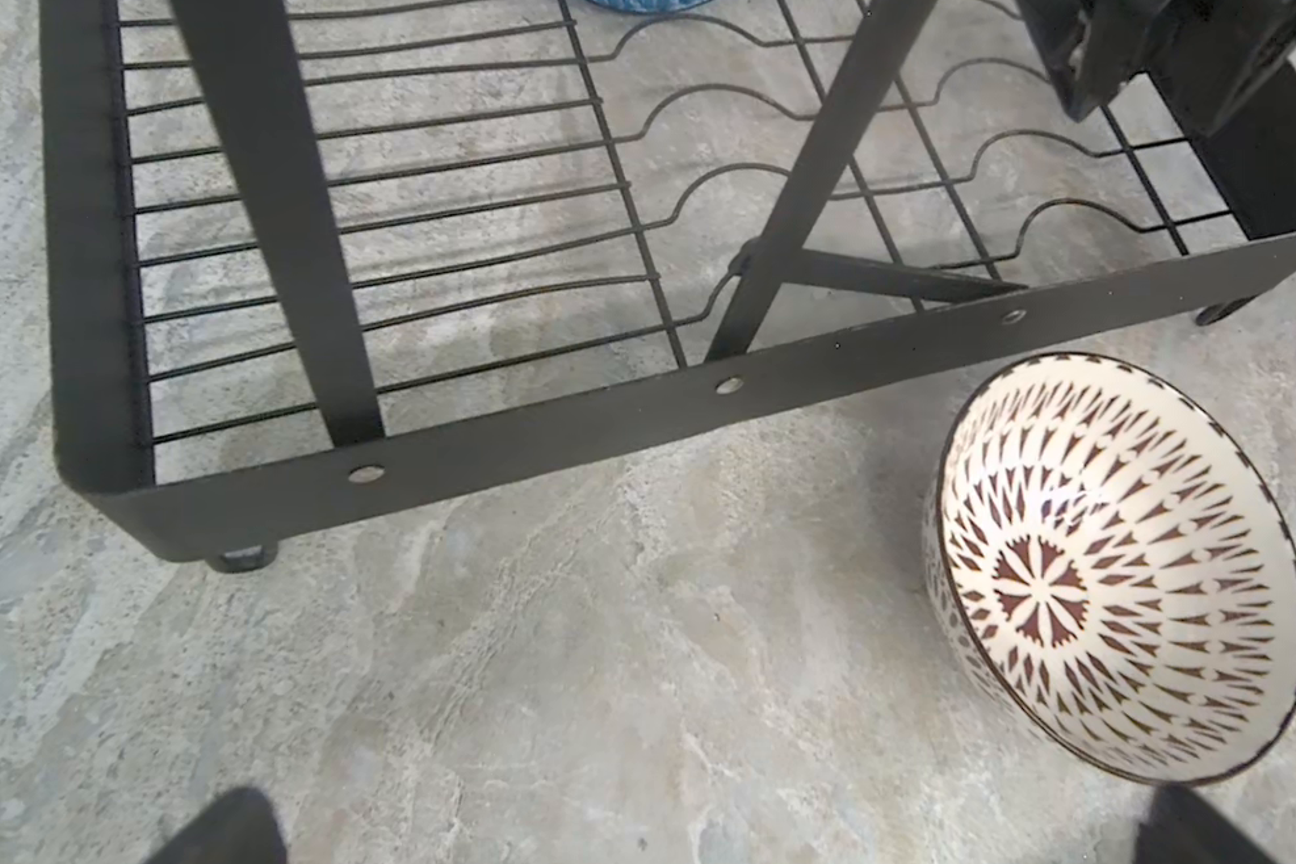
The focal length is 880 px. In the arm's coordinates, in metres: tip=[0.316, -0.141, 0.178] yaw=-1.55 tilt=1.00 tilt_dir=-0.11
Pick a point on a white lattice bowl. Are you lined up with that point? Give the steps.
White lattice bowl: at (1119, 592)
Going straight down, the gripper lands at: (578, 857)
Gap right in the picture ≈ 0.170 m
Gap up in the picture ≈ 0.068 m
Picture right, in the arm's axes = (cos(yaw), sin(yaw)) = (cos(-1.55), sin(-1.55)) = (0.021, -1.000)
Picture up, in the arm's axes = (-sin(yaw), cos(yaw)) = (1.000, 0.021)
Move = gap right × picture right + gap up × picture up = 0.170 × (0.021, -1.000) + 0.068 × (1.000, 0.021) = (0.072, -0.169) m
Goal = tip + move = (0.316, -0.141) + (0.072, -0.169) = (0.388, -0.310) m
Distance to move = √(0.072² + (-0.169)²) = 0.184 m
Lined up (within 0.02 m)? 0.184 ≥ 0.02, so no
